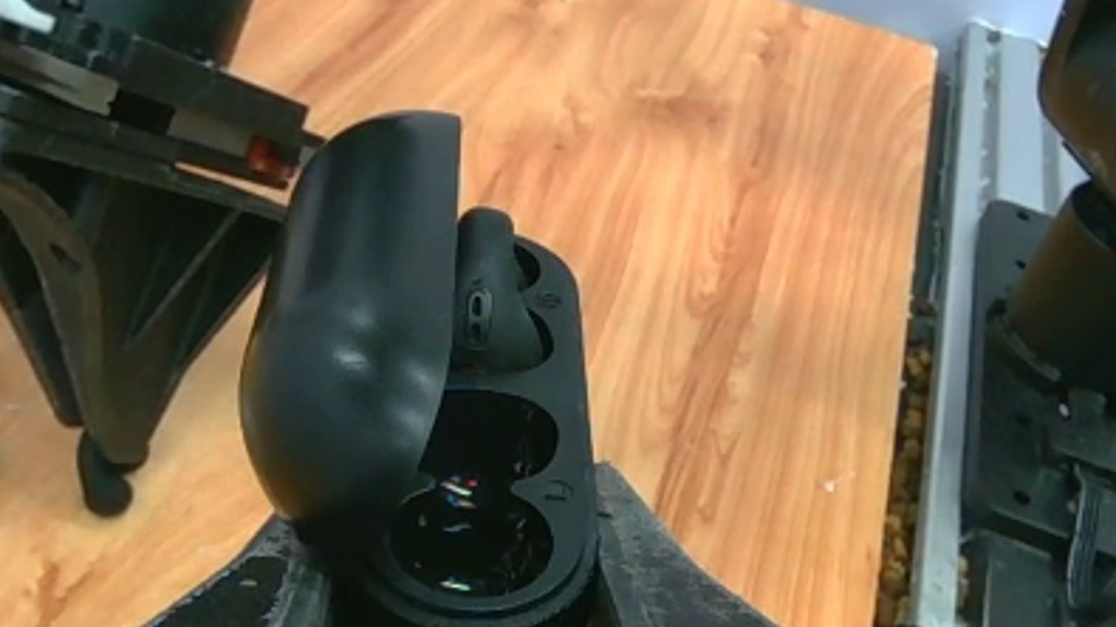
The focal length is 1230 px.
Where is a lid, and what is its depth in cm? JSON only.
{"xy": [351, 320], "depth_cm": 10.2}
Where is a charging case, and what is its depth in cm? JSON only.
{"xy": [464, 504], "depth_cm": 11.6}
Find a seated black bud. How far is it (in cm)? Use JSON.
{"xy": [484, 275], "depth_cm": 13.1}
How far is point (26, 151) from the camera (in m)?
0.23
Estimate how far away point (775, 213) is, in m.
0.50
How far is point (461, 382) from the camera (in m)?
0.12
